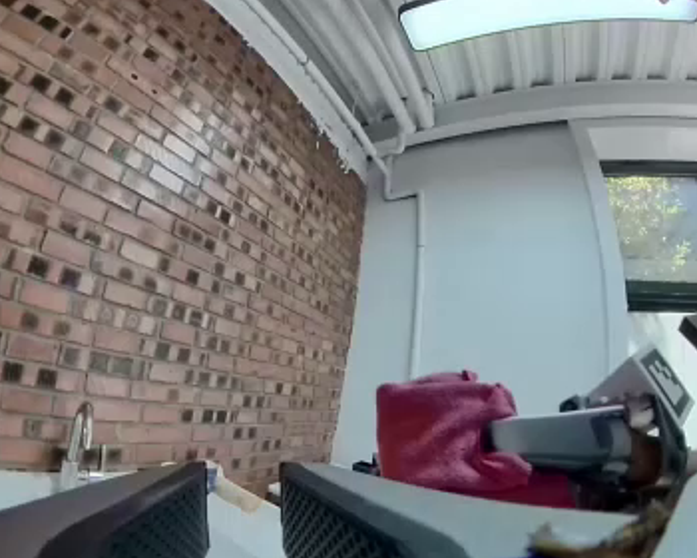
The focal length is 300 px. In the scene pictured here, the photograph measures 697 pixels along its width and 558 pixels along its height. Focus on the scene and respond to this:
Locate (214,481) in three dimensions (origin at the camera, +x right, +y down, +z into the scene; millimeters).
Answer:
(-382, 611, 719)

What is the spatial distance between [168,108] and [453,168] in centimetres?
158.1

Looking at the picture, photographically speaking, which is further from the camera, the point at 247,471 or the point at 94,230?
the point at 247,471

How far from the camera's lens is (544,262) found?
1424mm

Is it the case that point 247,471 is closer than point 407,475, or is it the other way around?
point 407,475

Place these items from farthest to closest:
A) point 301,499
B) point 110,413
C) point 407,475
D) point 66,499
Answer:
point 110,413
point 407,475
point 301,499
point 66,499

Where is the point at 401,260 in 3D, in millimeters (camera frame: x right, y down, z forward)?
(305, -111, 1781)

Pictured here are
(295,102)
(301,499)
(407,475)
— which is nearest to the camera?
(301,499)

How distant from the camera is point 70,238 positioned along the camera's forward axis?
510 mm

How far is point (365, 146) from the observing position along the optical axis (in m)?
1.750

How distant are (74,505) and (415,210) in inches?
76.05

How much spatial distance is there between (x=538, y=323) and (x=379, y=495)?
1.548 m

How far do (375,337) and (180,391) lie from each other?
1.127 m

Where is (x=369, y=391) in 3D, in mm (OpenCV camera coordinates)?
(127, 601, 1572)

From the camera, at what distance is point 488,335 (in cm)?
142.4

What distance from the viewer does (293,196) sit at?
4.316 ft

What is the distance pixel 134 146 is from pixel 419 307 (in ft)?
4.696

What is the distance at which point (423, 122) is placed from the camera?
171.4 cm

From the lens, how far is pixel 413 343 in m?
1.561

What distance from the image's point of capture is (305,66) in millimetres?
1242

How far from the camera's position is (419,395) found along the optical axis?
183 mm

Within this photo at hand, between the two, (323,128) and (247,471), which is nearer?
(247,471)

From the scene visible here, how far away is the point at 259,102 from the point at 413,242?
109.6cm
